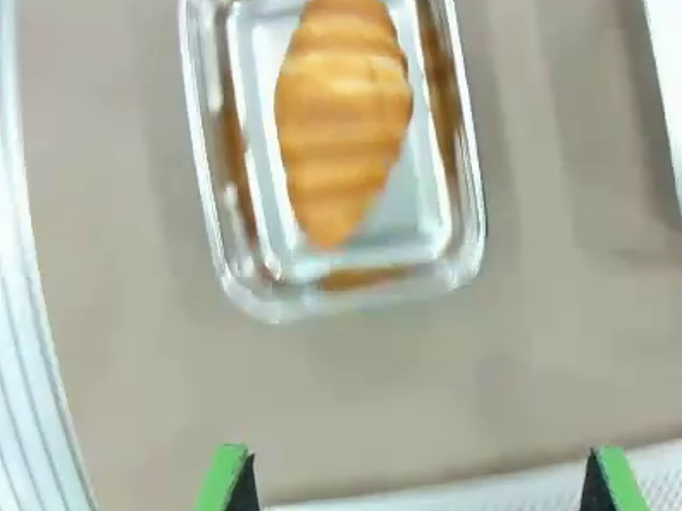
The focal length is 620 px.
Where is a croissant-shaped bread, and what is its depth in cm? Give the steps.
Location: (341, 88)
Edge pixels: (276, 117), (411, 96)
Span in pixels = √((411 - 276)² + (117 - 96)²) = 137 px
Physical span ≈ 6.7 cm
Distance = focal length × physical span / span in pixels = 620 × 6.7 / 137 = 30.3 cm
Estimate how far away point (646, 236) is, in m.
0.346
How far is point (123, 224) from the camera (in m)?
0.332
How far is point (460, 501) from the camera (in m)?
0.364
